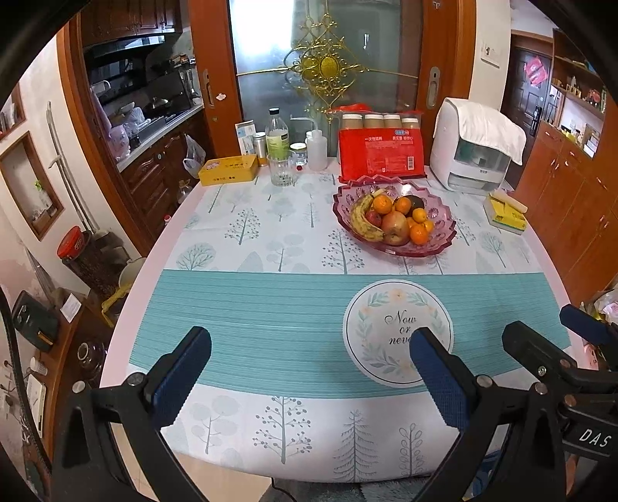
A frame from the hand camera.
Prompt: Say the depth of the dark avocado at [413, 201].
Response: 49.2 centimetres.

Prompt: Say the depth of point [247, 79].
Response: 59.4 centimetres.

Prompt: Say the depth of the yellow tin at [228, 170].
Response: 66.4 centimetres.

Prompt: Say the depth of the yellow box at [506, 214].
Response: 49.5 centimetres.

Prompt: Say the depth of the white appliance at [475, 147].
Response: 50.9 centimetres.

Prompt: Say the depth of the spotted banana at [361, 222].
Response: 44.4 centimetres.

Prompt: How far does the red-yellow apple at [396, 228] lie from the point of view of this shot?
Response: 44.6 centimetres.

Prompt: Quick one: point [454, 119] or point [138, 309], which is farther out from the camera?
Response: Point [454, 119].

